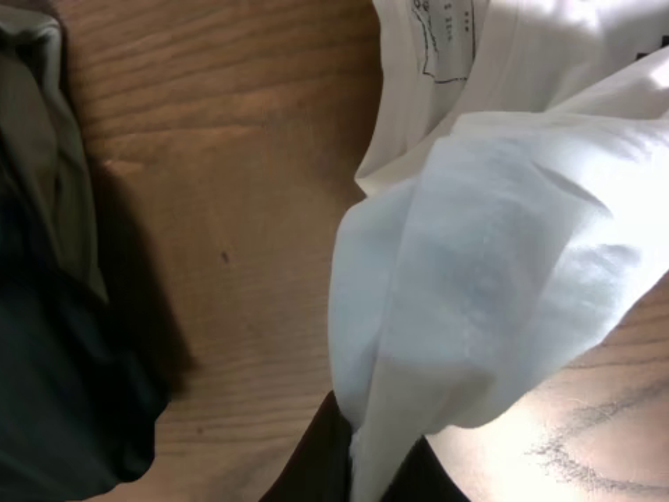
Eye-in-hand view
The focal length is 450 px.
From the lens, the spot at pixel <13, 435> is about 21.1 cm away.
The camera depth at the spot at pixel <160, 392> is 25.0 cm.
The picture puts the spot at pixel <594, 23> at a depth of 20.3 cm.
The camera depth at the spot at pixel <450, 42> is 22.0 cm.
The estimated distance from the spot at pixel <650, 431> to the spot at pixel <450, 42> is 22.5 cm.
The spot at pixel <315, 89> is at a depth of 24.7 cm.
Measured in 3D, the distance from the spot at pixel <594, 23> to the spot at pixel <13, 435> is 32.8 cm.
